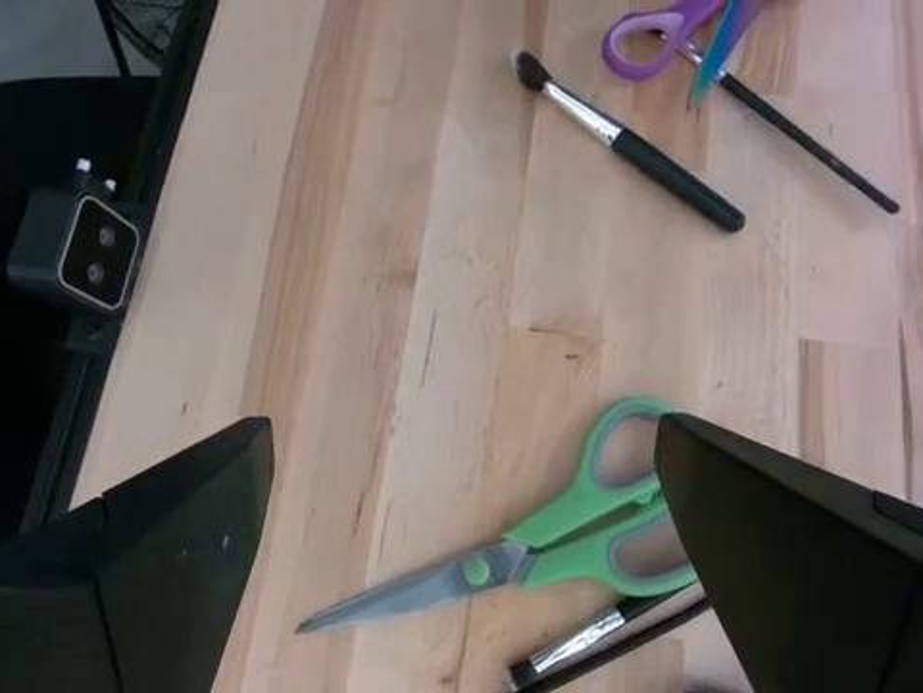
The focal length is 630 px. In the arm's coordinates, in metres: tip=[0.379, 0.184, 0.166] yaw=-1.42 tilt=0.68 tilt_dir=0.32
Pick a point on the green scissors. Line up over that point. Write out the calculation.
Green scissors: pixel (533, 559)
Going straight down, the gripper lands at: (500, 505)
Error right in the picture ≈ 0.013 m
Error up in the picture ≈ -0.022 m
Picture right, in the arm's axes = (cos(yaw), sin(yaw)) = (cos(-1.42), sin(-1.42)) = (0.150, -0.989)
Picture up, in the arm's axes = (-sin(yaw), cos(yaw)) = (0.989, 0.150)
Move = error right × picture right + error up × picture up = 0.013 × (0.150, -0.989) + (-0.022) × (0.989, 0.150) = (-0.020, -0.016) m
New position = tip + move = (0.379, 0.184) + (-0.020, -0.016) = (0.359, 0.168) m
Distance to move = √((-0.020)² + (-0.016)²) = 0.026 m
Already lined up (within 0.02 m)? 0.026 ≥ 0.02, so no
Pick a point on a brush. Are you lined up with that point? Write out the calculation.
Brush: pixel (631, 147)
Going straight down, the gripper lands at: (500, 505)
Error right in the picture ≈ 0.069 m
Error up in the picture ≈ 0.166 m
Picture right, in the arm's axes = (cos(yaw), sin(yaw)) = (cos(-1.42), sin(-1.42)) = (0.150, -0.989)
Picture up, in the arm's axes = (-sin(yaw), cos(yaw)) = (0.989, 0.150)
Move = error right × picture right + error up × picture up = 0.069 × (0.150, -0.989) + 0.166 × (0.989, 0.150) = (0.175, -0.043) m
New position = tip + move = (0.379, 0.184) + (0.175, -0.043) = (0.554, 0.141) m
Distance to move = √(0.175² + (-0.043)²) = 0.180 m
Lined up (within 0.02 m)? 0.180 ≥ 0.02, so no
